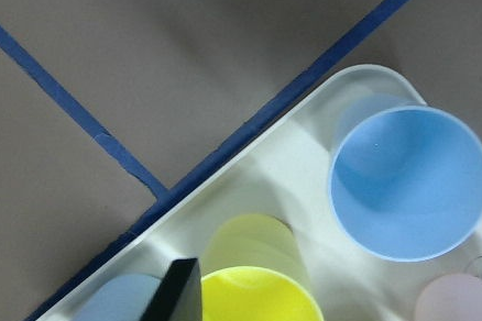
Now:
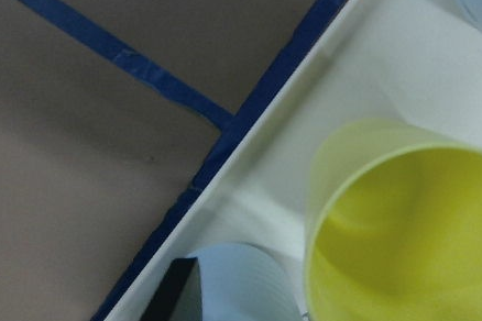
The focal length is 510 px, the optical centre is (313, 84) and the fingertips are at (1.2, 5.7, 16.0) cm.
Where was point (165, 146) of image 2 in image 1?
[116, 201]
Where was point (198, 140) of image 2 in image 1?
[140, 201]
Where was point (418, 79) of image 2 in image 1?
[300, 195]
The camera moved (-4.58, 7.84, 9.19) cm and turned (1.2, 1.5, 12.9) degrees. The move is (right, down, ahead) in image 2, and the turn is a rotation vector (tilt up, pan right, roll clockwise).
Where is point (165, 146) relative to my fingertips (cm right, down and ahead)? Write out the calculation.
Match in image 1: (116, 201)
Lens distortion: small
Without the rotation = (116, 201) rotated by (-1.2, -1.5, -12.9) degrees = (132, 257)
Shift in y = 257 - 146 = 111 px
Pixels from centre = 257 - 84 = 173 px
Depth = (focal length * move down - pixels from centre * move ahead) / shift = (510 * 7.84 - 173 * 9.19) / 111 = (3998.4 - 1589.87) / 111 = 2408.53 / 111 = 21.7 cm
Right of the camera = (x - centre x) * depth / focal length = (165 - 313) * 21.7 / 510 = -6.3 cm
Down from the camera = (y - centre y) * depth / focal length = (146 - 84) * 21.7 / 510 = 2.6 cm
Offset = (right, down, depth) - fingertips = (-6.3, 2.6, 21.7) - (1.2, 5.7, 16.0) = (-7.5, -3.1, 5.7) cm
Is that point where the fingertips would close? no
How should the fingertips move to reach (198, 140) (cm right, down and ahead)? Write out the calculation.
Match in image 1: (140, 201)
Lens distortion: small
Without the rotation = (140, 201) rotated by (-1.2, -1.5, -12.9) degrees = (156, 251)
Shift in y = 251 - 140 = 111 px
Pixels from centre = 251 - 84 = 167 px
Depth = (focal length * move down - pixels from centre * move ahead) / shift = (510 * 7.84 - 167 * 9.19) / 111 = (3998.4 - 1534.73) / 111 = 2463.67 / 111 = 22.2 cm
Right of the camera = (x - centre x) * depth / focal length = (198 - 313) * 22.2 / 510 = -5.0 cm
Down from the camera = (y - centre y) * depth / focal length = (140 - 84) * 22.2 / 510 = 2.4 cm
Offset = (right, down, depth) - fingertips = (-5.0, 2.4, 22.2) - (1.2, 5.7, 16.0) = (-6.2, -3.3, 6.2) cm
Is that point where the fingertips would close? no
